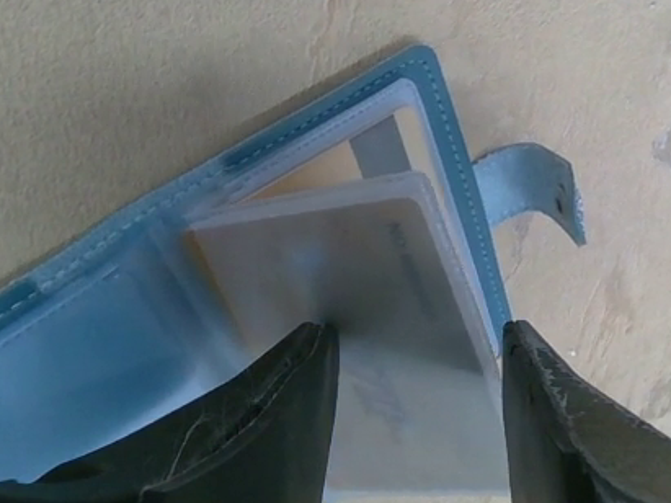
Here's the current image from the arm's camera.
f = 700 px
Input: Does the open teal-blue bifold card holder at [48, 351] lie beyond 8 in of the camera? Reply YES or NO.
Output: NO.
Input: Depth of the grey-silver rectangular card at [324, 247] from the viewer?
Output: Along the camera's viewing axis, the grey-silver rectangular card at [324, 247] is 5.5 in out.
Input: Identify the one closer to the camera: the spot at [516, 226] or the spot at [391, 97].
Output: Of the spot at [391, 97] and the spot at [516, 226], the one nearer the lens is the spot at [391, 97].
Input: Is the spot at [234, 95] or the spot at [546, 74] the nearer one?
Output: Comparing the spot at [234, 95] and the spot at [546, 74], the smaller distance from the camera belongs to the spot at [234, 95].
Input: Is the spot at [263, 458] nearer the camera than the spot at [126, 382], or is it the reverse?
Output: Comparing the spot at [263, 458] and the spot at [126, 382], the smaller distance from the camera belongs to the spot at [263, 458].
